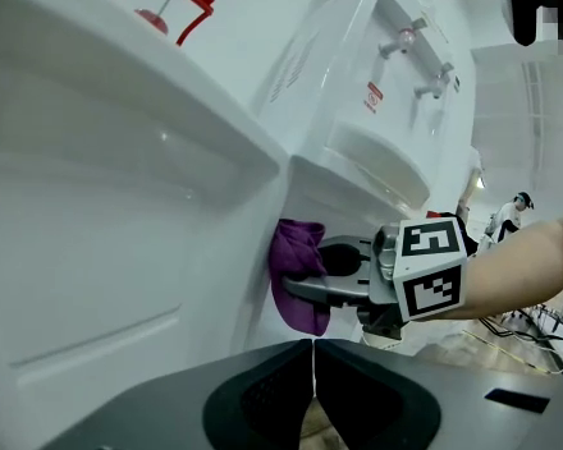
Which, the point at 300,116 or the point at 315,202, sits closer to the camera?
the point at 300,116

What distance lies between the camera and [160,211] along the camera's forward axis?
12.5 centimetres

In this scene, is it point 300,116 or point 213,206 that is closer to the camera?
point 213,206

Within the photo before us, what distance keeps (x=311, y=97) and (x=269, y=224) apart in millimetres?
138

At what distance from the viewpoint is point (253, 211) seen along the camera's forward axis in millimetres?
183

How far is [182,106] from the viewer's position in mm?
87

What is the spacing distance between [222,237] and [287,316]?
0.422ft

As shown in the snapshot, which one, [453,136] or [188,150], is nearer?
[188,150]

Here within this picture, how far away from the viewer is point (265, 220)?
7.39 inches

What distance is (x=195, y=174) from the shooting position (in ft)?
0.459

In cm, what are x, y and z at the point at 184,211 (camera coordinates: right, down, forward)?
(-7.4, -1.1, 14.3)

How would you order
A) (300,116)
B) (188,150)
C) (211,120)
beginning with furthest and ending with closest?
(300,116), (188,150), (211,120)

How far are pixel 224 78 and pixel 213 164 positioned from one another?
0.963 ft

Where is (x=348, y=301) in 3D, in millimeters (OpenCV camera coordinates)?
(66, 76, 174)

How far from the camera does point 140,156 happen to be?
0.330 feet

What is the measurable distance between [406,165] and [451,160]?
3.400 feet

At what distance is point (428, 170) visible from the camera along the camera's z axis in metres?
0.309

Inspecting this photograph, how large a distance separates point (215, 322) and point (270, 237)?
0.352 ft

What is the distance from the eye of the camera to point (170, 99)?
0.262 ft

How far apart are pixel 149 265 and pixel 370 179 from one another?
23.7 centimetres

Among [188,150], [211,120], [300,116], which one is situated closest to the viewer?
[211,120]

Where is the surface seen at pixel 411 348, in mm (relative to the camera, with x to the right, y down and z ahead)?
(433, 415, 482)

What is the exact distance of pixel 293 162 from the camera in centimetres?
19.2
